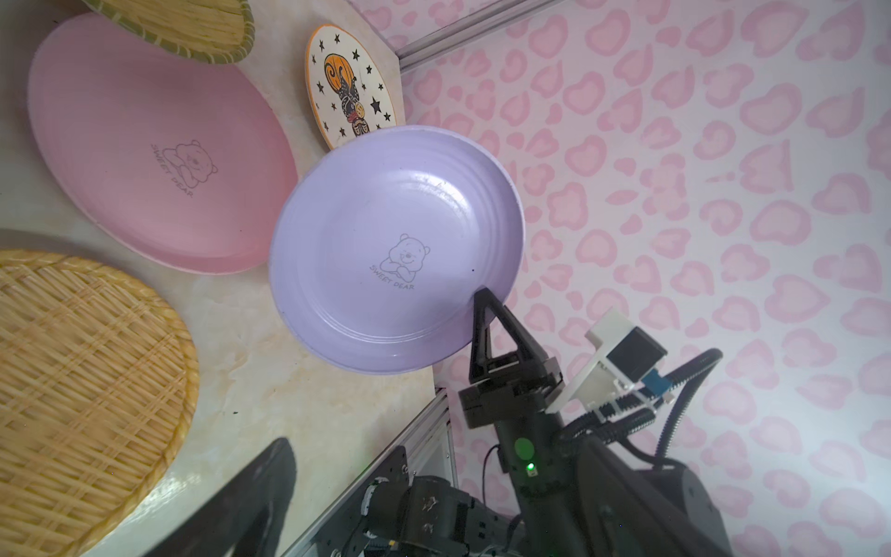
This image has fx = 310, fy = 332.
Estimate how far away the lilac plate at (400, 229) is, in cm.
22.5
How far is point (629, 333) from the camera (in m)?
0.224
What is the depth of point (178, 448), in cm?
24.1
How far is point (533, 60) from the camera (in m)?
0.627
